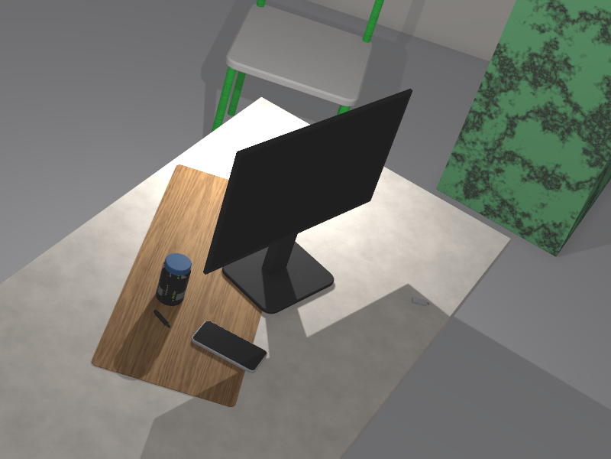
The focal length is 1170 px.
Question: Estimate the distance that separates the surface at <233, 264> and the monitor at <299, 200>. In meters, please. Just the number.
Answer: 0.24

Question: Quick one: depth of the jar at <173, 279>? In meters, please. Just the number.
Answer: 2.40

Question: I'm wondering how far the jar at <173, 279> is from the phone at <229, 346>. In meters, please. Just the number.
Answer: 0.18

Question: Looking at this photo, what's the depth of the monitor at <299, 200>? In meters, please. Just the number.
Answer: 2.45

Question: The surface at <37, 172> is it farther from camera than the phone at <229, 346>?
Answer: yes

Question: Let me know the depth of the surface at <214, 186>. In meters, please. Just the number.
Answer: 2.79

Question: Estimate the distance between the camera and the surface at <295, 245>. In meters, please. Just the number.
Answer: 2.69

